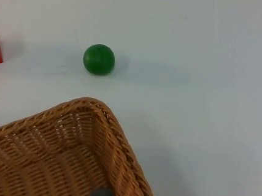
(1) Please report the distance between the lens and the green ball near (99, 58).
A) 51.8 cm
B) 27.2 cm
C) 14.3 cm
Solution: A) 51.8 cm
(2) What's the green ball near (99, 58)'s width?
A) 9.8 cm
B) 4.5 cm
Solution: B) 4.5 cm
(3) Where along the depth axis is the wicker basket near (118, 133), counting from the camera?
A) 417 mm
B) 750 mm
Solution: A) 417 mm
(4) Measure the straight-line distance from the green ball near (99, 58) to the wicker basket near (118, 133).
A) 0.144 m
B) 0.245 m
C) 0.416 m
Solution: A) 0.144 m
